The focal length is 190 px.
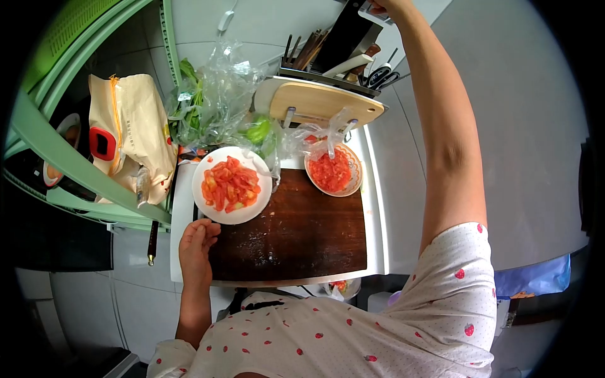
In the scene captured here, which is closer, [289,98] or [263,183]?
[289,98]

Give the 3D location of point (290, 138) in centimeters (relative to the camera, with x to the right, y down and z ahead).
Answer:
(-2.1, -11.6, 45.1)

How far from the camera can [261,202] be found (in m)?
0.46

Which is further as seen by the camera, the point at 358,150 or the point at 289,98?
the point at 358,150

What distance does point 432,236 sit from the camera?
15.0 centimetres

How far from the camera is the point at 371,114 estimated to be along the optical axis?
44.9cm

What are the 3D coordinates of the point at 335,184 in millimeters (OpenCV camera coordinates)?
(99, -8, 522)

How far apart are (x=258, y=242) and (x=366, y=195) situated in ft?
1.23

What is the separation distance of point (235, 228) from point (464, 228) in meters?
0.44

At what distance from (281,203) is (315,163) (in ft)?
0.47

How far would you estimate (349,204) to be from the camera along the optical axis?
55.6cm

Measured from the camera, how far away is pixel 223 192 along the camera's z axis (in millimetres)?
441

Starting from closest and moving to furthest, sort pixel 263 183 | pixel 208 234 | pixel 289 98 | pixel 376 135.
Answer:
pixel 208 234
pixel 289 98
pixel 263 183
pixel 376 135

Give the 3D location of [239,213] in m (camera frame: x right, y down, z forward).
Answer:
(-0.140, 0.062, 0.439)

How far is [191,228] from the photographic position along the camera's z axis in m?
0.30

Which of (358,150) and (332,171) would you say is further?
(358,150)

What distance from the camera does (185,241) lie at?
0.916ft

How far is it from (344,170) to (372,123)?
0.26 meters

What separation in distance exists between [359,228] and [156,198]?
1.715 feet

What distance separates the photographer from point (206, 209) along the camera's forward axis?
0.42 m

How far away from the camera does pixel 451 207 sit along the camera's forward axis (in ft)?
0.45

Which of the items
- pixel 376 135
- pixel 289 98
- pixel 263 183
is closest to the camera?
pixel 289 98

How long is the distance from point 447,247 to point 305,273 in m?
0.39
